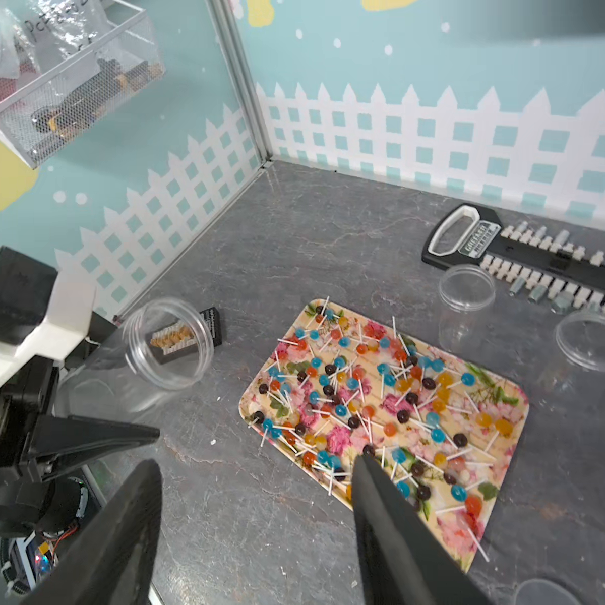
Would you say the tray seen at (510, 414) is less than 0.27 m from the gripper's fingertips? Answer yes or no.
No.

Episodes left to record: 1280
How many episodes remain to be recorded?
There are 1280 episodes left to record.

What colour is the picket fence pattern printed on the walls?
White.

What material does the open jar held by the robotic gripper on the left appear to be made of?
The jar appears to be made of clear plastic.

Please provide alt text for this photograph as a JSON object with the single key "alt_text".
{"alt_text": "A robotic gripper holds a clear jar beside a floral tray covered with colourful lollipops on a grey surface."}

